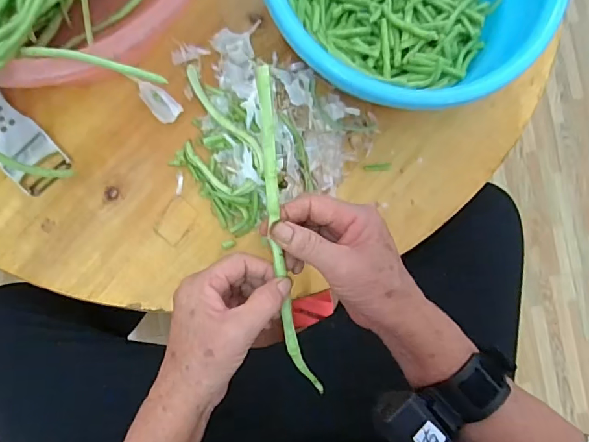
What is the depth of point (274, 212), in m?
0.322
